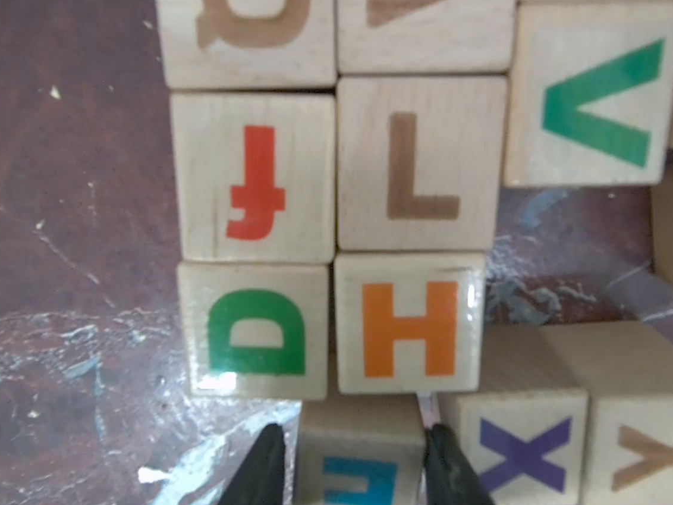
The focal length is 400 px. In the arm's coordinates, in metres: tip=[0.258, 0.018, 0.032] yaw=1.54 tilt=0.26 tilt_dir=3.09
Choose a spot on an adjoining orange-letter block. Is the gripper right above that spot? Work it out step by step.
Adjoining orange-letter block: pixel (384, 328)
Going straight down, the gripper lands at: (355, 444)
Error right in the picture: about 0.005 m
Error up in the picture: about 0.032 m
Picture right, in the arm's axes = (cos(yaw), sin(yaw)) = (cos(1.54), sin(1.54)) = (0.031, 1.000)
Picture up, in the arm's axes = (-sin(yaw), cos(yaw)) = (-1.000, 0.031)
Move = error right * picture right + error up * picture up = 0.005 * (0.031, 1.000) + 0.032 * (-1.000, 0.031) = (-0.032, 0.006) m
New position = tip + move = (0.258, 0.018) + (-0.032, 0.006) = (0.226, 0.024) m
Distance to move = sqrt((-0.032)^2 + 0.006^2) = 0.033 m
Lined up (within 0.02 m)? 0.033 >= 0.02, so no
